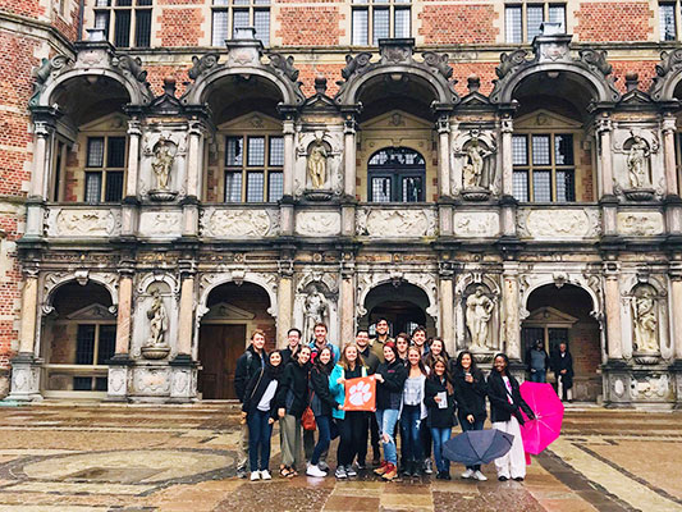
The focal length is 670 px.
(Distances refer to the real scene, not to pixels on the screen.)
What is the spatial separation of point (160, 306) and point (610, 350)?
1092cm

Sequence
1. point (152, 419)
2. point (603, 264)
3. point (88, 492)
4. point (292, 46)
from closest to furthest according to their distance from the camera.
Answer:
point (88, 492), point (152, 419), point (603, 264), point (292, 46)

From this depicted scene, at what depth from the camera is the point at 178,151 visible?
17437 mm

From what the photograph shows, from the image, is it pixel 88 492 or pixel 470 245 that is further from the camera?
pixel 470 245

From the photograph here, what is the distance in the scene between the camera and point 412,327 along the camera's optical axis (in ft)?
60.2

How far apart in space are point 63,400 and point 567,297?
1330cm

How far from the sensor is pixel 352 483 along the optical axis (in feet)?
24.6

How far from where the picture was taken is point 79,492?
706 centimetres

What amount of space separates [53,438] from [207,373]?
716 centimetres

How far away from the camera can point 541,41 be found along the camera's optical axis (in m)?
17.0

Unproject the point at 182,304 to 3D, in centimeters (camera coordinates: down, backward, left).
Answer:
(118, -1654, 389)

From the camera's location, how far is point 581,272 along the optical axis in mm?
16277

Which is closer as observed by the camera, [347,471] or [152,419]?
[347,471]

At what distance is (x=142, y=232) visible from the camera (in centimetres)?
1704

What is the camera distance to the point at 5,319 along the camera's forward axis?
55.8 ft

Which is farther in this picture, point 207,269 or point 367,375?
point 207,269

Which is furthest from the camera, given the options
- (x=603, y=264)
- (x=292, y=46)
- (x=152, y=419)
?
(x=292, y=46)

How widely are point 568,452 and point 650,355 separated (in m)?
7.15

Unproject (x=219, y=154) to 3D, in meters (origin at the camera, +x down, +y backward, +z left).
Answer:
(-2.88, -19.04, 3.44)

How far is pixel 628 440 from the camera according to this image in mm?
10872

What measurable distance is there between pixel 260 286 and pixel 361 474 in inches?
365

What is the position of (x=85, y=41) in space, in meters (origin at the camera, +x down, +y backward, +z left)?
(-5.62, -17.69, 6.71)

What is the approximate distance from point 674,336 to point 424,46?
33.8ft
